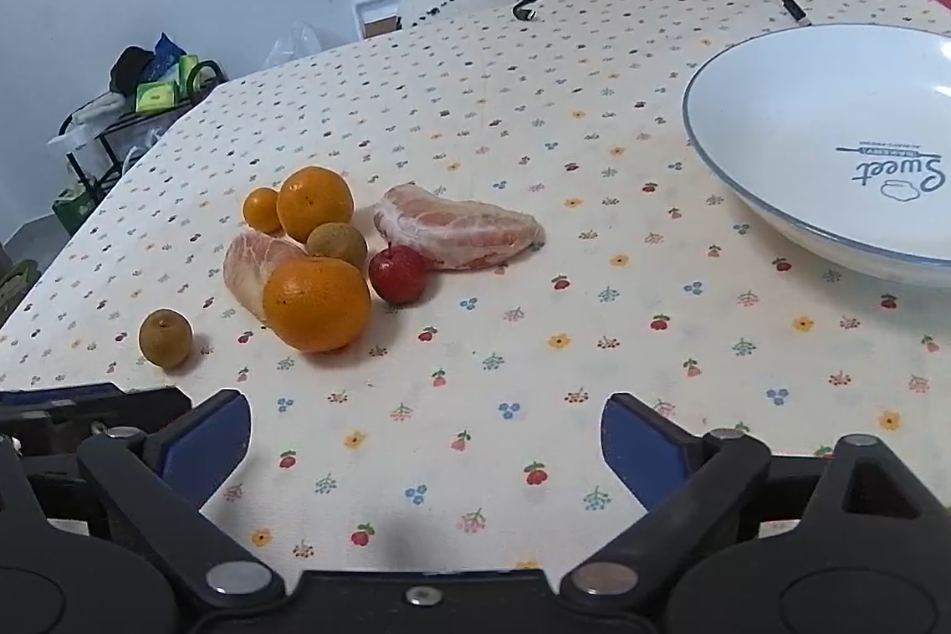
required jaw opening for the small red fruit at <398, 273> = 25 millimetres
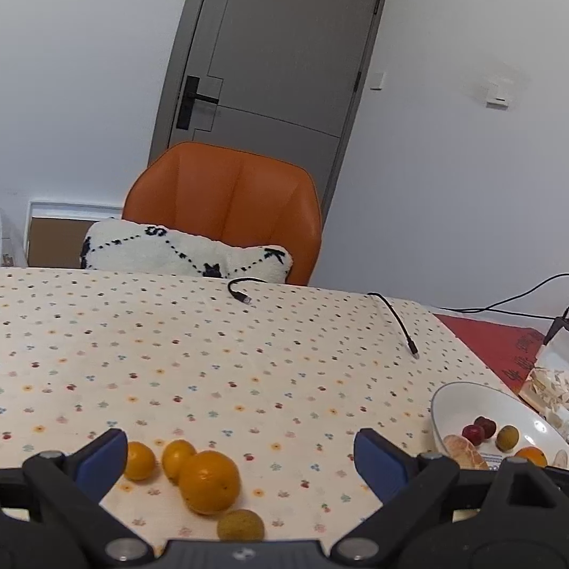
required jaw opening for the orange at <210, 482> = 37 millimetres
